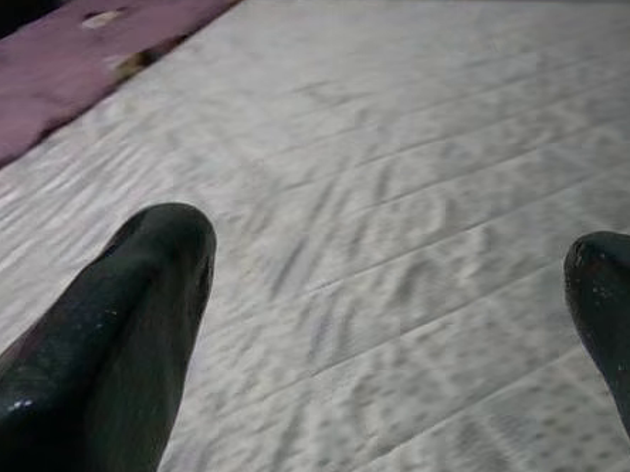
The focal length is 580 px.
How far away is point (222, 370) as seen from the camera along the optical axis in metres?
0.546

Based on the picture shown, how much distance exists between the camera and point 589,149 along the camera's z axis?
2.508 feet

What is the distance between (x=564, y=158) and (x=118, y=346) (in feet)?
2.588

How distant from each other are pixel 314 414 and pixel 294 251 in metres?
0.218

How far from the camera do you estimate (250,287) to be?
0.629m

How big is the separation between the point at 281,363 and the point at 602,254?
0.478 metres

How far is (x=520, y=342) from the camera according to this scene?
20.77 inches

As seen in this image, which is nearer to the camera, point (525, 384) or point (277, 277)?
point (525, 384)

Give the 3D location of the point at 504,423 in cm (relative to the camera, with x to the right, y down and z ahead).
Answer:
(15.7, 15.5, 46.7)

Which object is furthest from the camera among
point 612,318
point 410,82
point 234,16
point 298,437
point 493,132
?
point 234,16

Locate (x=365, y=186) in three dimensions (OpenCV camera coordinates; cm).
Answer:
(6.7, -6.6, 75.1)

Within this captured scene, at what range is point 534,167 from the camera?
74.2 cm

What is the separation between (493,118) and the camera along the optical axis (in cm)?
85.6

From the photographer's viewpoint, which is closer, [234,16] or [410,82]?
[410,82]

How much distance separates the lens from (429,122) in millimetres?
863

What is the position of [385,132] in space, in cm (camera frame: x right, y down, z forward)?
(10.7, -15.7, 85.4)

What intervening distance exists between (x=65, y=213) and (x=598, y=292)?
0.800 meters

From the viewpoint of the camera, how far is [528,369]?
50.3 cm

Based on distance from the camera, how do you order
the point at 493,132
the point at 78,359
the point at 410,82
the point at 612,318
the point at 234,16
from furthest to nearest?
the point at 234,16 > the point at 410,82 > the point at 493,132 > the point at 612,318 > the point at 78,359

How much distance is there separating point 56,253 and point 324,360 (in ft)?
1.275

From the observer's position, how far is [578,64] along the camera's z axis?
38.32 inches

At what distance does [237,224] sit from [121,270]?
64.7 centimetres

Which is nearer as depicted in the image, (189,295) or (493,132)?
(189,295)
